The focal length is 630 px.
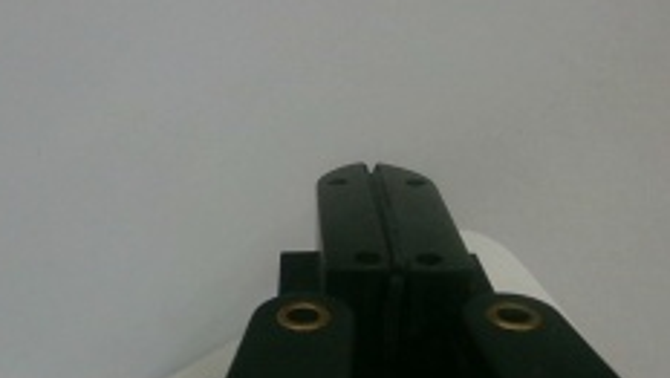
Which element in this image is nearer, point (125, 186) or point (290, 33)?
point (125, 186)

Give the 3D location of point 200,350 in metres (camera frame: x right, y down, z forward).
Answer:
(-0.037, 0.044, 0.168)

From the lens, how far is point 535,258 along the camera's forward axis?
0.607 ft

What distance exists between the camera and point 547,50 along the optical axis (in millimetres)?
233

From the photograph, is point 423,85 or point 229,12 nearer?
point 423,85

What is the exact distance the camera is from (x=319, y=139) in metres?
0.209

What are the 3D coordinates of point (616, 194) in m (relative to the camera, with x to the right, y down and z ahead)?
(0.088, 0.002, 0.198)

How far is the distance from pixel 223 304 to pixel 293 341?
11.3 centimetres

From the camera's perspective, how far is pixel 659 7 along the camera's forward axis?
0.808ft

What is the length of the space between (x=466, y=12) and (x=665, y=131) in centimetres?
8.3

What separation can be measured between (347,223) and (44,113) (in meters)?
0.163

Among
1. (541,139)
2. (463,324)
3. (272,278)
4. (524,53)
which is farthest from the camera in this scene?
(524,53)

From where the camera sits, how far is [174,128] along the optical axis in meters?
0.212

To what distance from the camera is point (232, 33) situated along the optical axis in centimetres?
23.8

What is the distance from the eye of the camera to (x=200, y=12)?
0.801 ft

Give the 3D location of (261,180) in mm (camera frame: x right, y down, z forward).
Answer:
(-23, -2, 200)

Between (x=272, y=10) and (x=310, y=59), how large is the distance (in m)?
0.030

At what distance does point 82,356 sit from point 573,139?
166 mm

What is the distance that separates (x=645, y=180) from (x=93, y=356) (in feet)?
0.574

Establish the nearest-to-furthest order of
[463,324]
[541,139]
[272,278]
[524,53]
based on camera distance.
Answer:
1. [463,324]
2. [272,278]
3. [541,139]
4. [524,53]

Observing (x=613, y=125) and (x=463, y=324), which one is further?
(x=613, y=125)

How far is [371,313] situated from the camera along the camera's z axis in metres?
0.080

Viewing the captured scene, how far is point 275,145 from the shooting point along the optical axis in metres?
0.208
